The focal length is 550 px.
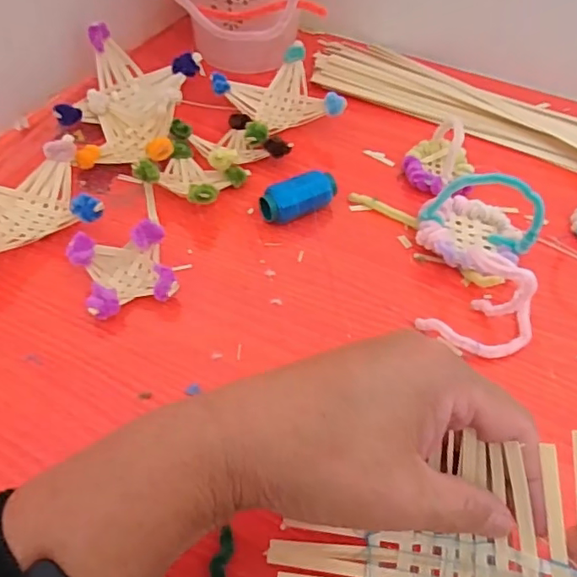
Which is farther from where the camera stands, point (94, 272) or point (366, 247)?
point (366, 247)

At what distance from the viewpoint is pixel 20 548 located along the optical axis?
17.4 cm

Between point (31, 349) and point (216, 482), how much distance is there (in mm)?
181

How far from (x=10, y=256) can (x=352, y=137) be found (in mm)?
271

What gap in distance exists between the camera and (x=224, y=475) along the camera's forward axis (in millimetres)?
183

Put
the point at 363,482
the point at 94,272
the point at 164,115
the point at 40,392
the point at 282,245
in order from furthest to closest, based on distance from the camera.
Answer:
1. the point at 164,115
2. the point at 282,245
3. the point at 94,272
4. the point at 40,392
5. the point at 363,482

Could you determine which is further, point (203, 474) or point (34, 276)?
point (34, 276)

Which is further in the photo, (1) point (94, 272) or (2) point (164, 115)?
(2) point (164, 115)

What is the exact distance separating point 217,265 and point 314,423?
0.640ft

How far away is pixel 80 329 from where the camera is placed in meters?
0.324

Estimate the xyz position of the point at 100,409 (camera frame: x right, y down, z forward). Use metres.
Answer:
(-0.100, 0.064, 0.292)

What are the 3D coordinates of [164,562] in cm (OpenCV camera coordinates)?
(-4.3, 9.5, 19.1)

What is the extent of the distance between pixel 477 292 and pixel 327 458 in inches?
8.59

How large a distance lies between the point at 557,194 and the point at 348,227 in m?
0.171

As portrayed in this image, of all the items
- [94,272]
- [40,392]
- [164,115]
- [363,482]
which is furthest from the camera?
[164,115]

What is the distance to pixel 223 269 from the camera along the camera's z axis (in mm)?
358

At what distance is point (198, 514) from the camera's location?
0.608 ft

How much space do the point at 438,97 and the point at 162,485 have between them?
416 millimetres

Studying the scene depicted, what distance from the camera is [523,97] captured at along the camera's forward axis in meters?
0.505

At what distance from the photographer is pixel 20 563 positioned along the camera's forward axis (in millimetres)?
173

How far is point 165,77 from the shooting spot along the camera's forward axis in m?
0.464

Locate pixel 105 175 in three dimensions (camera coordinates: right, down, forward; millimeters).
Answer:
(-133, -82, 402)

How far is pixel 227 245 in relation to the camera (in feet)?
1.227
